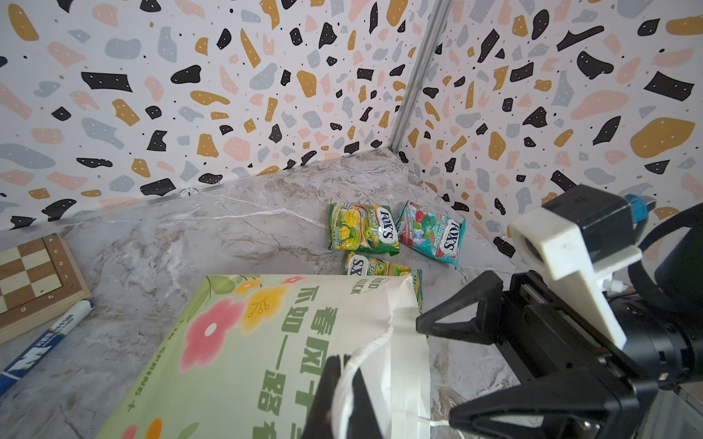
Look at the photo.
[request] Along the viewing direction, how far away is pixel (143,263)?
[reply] 0.403m
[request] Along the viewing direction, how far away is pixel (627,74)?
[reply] 0.444m
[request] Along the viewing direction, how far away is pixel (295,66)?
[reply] 0.526m
